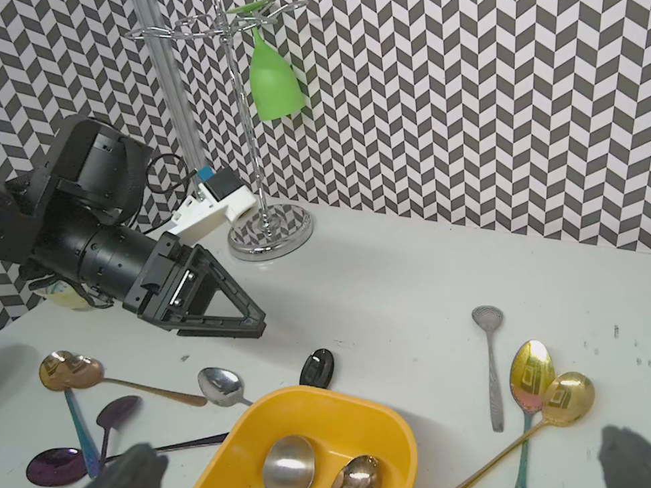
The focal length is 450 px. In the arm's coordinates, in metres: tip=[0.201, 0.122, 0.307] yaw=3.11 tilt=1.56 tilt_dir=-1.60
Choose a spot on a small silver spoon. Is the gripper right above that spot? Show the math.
Small silver spoon: at (224, 385)
Going straight down, the gripper lands: below the image
Gap right in the image: about -0.183 m
Gap up in the image: about 0.283 m
Image right, in the arm's axes = (cos(yaw), sin(yaw)) = (cos(3.11), sin(3.11)) = (-1.000, 0.032)
Image up, in the arm's axes = (-sin(yaw), cos(yaw)) = (-0.032, -1.000)
Move = gap right * image right + gap up * image up = -0.183 * (-1.000, 0.032) + 0.283 * (-0.032, -1.000) = (0.174, -0.289) m
Target = tip + move = (0.201, 0.122) + (0.174, -0.289) = (0.375, -0.167) m
Distance to move = sqrt(0.174^2 + (-0.289)^2) = 0.337 m
Lined up (within 0.02 m)? 0.337 >= 0.02, so no
